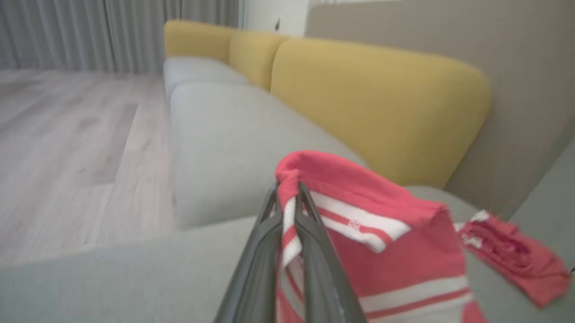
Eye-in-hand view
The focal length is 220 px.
foreground pick, the spot at pixel [203, 49] vs the spot at pixel [309, 90]: The spot at pixel [309, 90]
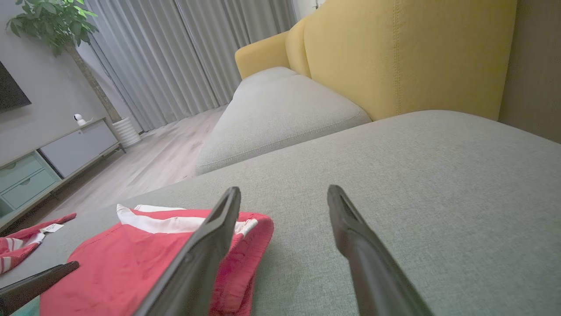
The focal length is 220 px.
foreground pick, the garment near [122, 259] vs the spot at pixel [494, 51]: The garment near [122, 259]
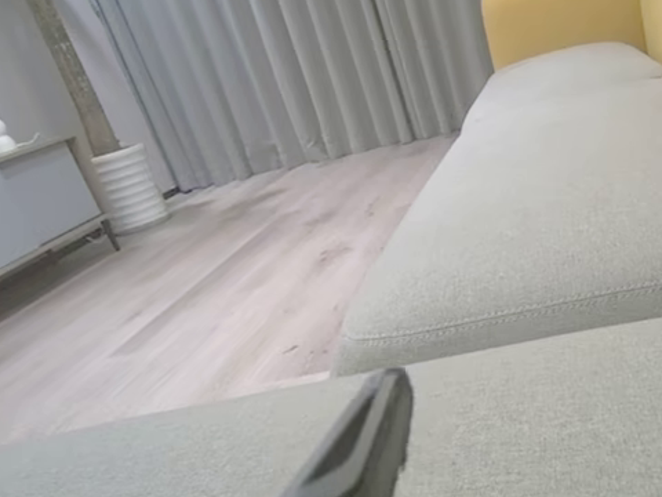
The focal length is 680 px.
foreground pick, the spot at pixel [414, 129] vs the spot at pixel [264, 425]: The spot at pixel [264, 425]
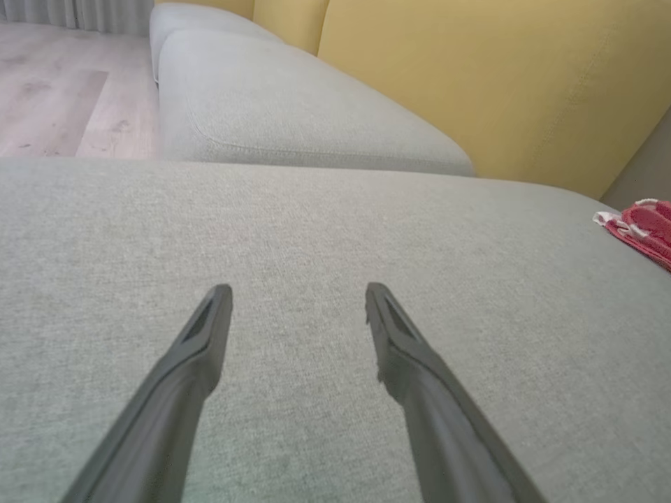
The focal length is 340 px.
foreground pick, the spot at pixel [614, 423] vs the spot at pixel [412, 257]: The spot at pixel [614, 423]
